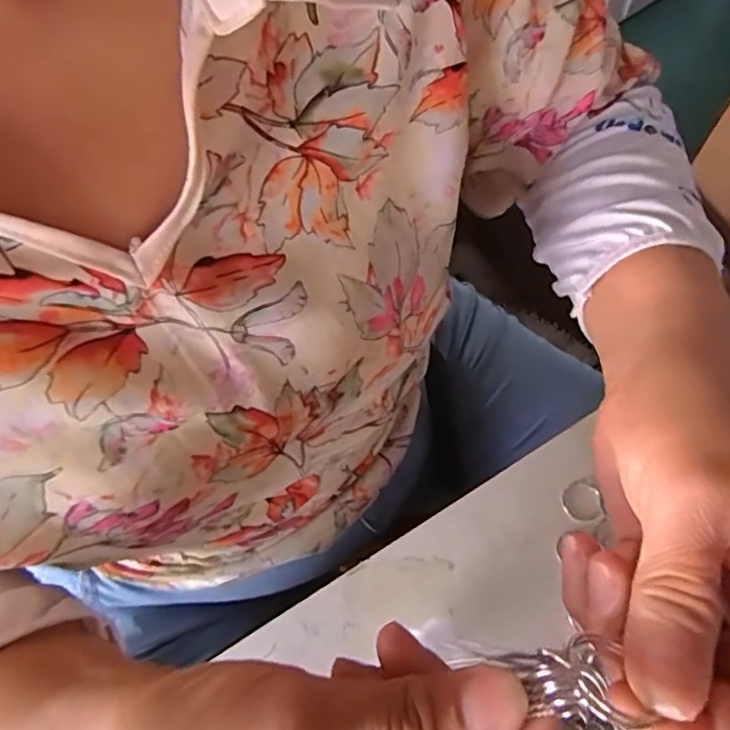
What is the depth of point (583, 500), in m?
0.35
